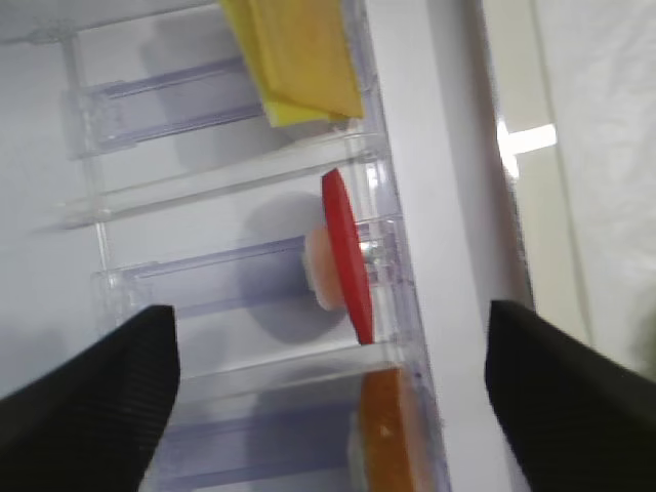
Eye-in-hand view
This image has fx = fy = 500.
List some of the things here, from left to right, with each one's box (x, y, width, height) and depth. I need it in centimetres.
clear plastic organizer: [0, 0, 448, 492], 29.8 cm
yellow block: [219, 0, 144, 126], 21.6 cm
red disc: [322, 169, 52, 175], 20.6 cm

